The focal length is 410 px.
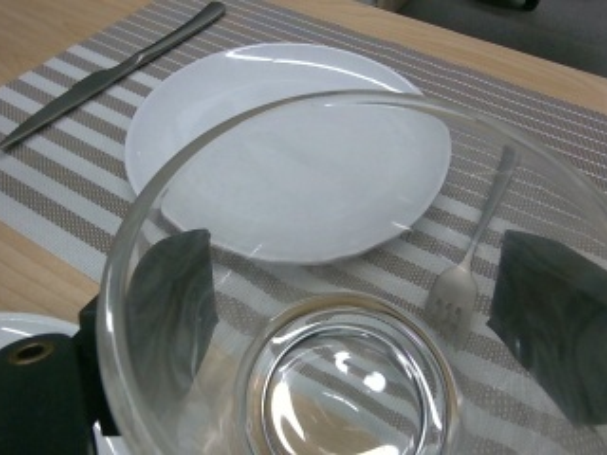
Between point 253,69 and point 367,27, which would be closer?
point 253,69

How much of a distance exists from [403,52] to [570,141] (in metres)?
0.152

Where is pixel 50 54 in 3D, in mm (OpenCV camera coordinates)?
(-205, -141, 337)

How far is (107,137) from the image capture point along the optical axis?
0.918ft

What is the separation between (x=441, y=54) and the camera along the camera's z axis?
0.351 meters

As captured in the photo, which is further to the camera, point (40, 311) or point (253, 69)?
point (253, 69)

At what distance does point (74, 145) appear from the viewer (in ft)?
0.902

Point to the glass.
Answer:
[363,399]

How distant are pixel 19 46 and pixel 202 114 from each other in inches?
7.24

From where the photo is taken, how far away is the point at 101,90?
307 mm

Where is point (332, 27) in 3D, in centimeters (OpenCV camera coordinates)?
(2.7, -18.2, 37.3)

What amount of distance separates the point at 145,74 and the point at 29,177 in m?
0.118

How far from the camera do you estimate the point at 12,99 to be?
0.302 metres

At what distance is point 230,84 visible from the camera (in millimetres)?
306

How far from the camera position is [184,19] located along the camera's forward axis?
37.3 cm

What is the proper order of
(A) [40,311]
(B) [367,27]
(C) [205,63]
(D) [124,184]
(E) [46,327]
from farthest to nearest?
1. (B) [367,27]
2. (C) [205,63]
3. (D) [124,184]
4. (A) [40,311]
5. (E) [46,327]

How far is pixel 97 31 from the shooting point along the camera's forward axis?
0.359 m

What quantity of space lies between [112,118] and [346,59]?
174 millimetres
